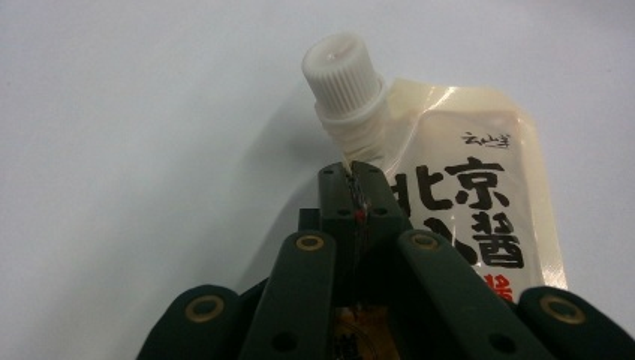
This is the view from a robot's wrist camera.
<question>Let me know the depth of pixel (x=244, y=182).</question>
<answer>I'd estimate 0.116 m.</answer>
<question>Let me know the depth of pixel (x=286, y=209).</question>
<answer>I'd estimate 0.113 m.</answer>
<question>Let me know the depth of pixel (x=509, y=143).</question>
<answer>I'd estimate 0.110 m.</answer>
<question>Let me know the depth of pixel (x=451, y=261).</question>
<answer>I'd estimate 0.061 m.</answer>
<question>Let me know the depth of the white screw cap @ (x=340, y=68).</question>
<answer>I'd estimate 0.072 m.</answer>
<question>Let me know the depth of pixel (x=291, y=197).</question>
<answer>I'd estimate 0.115 m.</answer>
